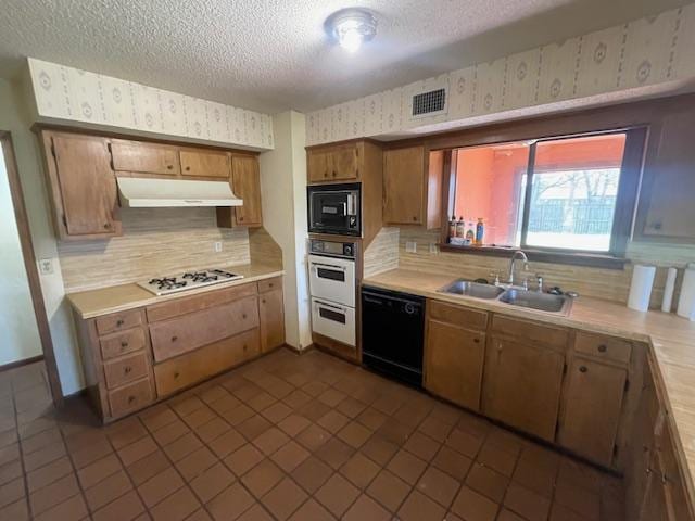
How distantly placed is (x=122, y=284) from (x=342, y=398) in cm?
217

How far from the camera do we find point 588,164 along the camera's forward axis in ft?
8.19

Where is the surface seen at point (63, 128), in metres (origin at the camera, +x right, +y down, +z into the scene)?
(-1.97, -0.92, 2.13)

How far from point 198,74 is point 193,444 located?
2.52 meters

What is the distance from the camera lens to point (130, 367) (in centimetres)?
232

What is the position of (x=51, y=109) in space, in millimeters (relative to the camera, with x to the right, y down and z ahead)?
(-1840, -942, 1905)

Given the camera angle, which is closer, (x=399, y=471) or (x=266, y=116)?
(x=399, y=471)

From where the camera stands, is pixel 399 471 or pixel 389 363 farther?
pixel 389 363

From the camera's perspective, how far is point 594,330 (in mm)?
1761

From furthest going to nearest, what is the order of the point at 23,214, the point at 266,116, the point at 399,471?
the point at 266,116 > the point at 23,214 > the point at 399,471

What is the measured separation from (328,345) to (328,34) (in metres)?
2.67

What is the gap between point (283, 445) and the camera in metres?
2.07

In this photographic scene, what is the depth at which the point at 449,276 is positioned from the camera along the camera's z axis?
114 inches

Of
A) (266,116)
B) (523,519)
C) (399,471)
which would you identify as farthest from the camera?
(266,116)

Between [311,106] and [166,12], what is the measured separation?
1489mm

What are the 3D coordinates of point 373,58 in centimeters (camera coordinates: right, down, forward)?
(16, -124, 188)

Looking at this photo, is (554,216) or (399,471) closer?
(399,471)

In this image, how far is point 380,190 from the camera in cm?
288

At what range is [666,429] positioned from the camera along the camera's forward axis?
1095mm

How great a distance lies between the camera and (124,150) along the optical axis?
239 centimetres

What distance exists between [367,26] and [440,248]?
1941 millimetres

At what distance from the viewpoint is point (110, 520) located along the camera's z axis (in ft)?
5.19

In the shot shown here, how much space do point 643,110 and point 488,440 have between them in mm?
2243
